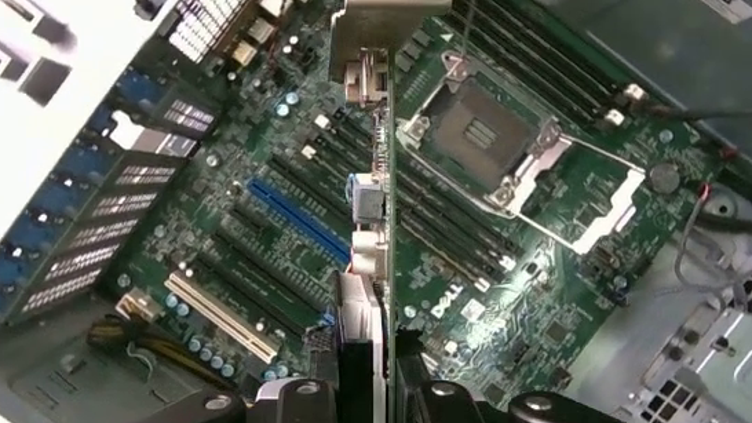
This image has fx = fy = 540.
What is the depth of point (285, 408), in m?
0.098
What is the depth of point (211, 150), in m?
0.360
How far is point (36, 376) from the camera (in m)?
0.253
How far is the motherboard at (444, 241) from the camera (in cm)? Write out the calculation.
Physical size ≈ 30.4 cm
Edges: (210, 60), (581, 348)
Apparent size = √((581 - 210)² + (348 - 60)²) = 470 px
Depth = focal length · physical size / apparent size = 540 · 30.4 / 470 = 34.9 cm
